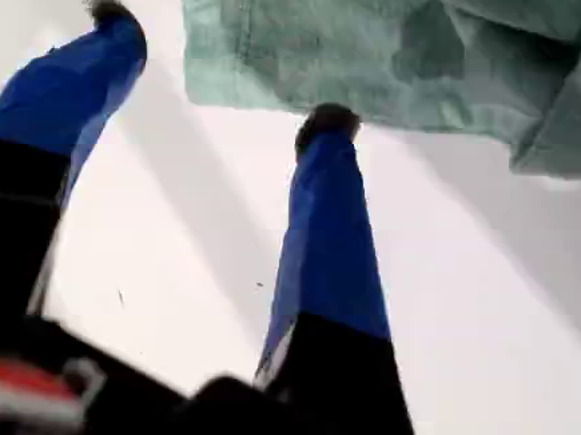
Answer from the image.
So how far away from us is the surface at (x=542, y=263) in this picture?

Around 19.5 cm.

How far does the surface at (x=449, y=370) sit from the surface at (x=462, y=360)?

Around 0.8 cm.

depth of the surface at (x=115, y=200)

Around 30.2 cm.

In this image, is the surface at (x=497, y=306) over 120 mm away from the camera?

Yep.

